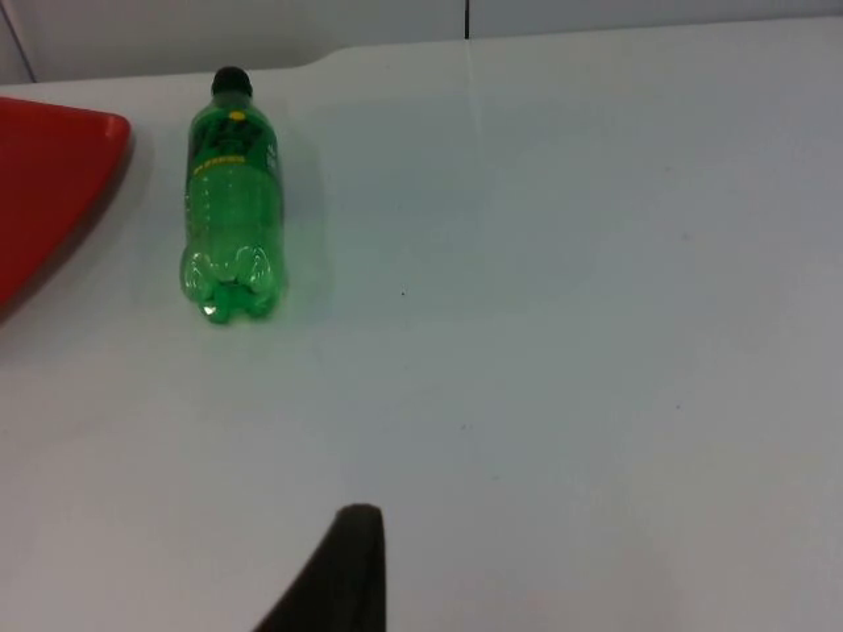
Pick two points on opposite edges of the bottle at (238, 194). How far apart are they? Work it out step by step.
Actual size ≈ 6.1 cm
Endpoints: (186, 196), (281, 193)
Size in the image = √((281 - 186)² + (196 - 193)²) = 95 px
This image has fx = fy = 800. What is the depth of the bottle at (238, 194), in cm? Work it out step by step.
Distance from the camera = focal length × actual size / size in the image = 800 × 6.1 / 95 = 51.4 cm
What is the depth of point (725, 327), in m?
0.50
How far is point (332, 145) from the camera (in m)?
0.64
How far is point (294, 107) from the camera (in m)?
0.67
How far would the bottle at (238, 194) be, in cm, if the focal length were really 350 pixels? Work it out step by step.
Distance from the camera = focal length × actual size / size in the image = 350 × 6.1 / 95 = 22.5 cm
